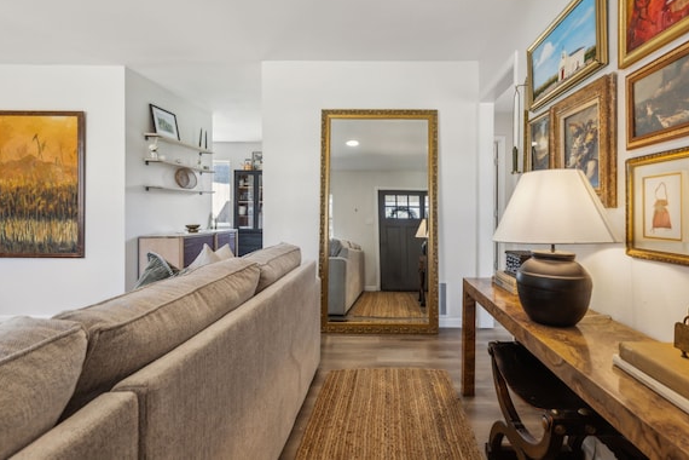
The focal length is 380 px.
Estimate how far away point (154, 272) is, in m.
1.934
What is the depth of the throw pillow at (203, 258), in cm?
216.5
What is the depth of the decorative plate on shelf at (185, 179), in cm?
470.7
